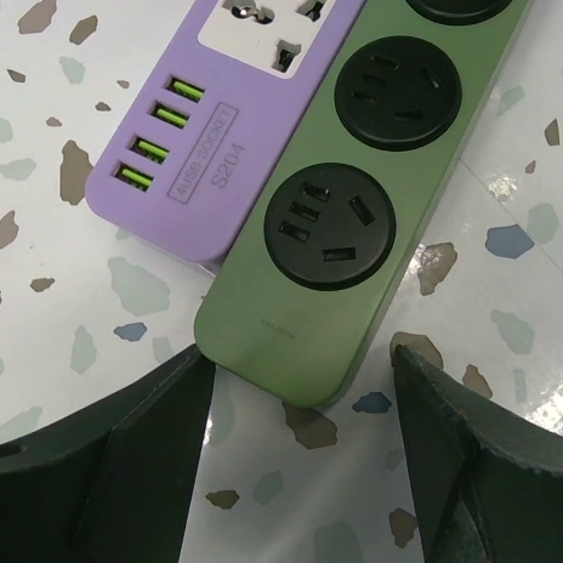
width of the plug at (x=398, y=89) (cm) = 3.6
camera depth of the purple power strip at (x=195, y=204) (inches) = 5.3
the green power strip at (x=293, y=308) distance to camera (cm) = 12.9
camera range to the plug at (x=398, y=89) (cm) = 13.7
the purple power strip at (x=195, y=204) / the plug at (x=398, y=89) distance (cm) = 6.7
